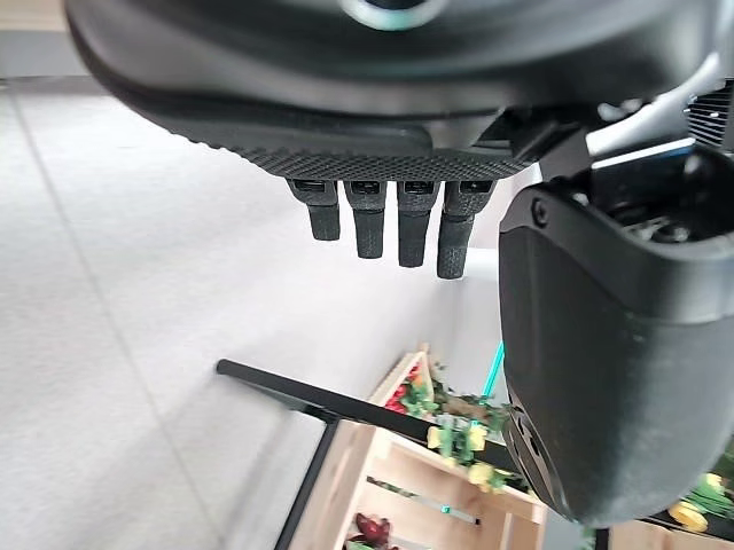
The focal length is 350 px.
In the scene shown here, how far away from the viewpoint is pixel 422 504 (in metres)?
0.599

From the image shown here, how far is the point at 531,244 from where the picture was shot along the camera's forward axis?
0.216ft

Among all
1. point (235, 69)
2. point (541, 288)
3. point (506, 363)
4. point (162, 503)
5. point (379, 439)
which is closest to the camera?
point (235, 69)

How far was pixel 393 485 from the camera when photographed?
554mm

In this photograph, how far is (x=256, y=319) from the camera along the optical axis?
30.43 inches

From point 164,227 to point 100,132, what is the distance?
6.06 inches

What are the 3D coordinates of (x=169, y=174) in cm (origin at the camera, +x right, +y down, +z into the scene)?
(-35.5, -18.7, 57.8)

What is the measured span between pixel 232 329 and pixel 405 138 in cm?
74.6

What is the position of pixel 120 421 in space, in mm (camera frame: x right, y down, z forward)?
(-417, 213, 553)

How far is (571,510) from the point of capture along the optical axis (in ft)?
0.250

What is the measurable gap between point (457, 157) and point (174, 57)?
4.7cm

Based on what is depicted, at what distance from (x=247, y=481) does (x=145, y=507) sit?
0.763 ft

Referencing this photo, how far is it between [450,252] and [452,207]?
31 mm

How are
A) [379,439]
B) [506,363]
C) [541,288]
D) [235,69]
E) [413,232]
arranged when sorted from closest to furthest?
[235,69], [541,288], [506,363], [413,232], [379,439]

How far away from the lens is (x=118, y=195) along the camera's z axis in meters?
0.519

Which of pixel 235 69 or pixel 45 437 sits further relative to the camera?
pixel 45 437

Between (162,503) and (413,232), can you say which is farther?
(162,503)

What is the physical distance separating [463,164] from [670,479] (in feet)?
0.225

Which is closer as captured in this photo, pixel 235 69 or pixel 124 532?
pixel 235 69

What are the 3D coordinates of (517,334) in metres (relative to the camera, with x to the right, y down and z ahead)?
(0.031, 0.011, 0.081)

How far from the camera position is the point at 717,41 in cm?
3.9

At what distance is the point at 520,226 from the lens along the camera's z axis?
0.068 metres

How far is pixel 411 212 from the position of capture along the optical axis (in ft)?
0.483
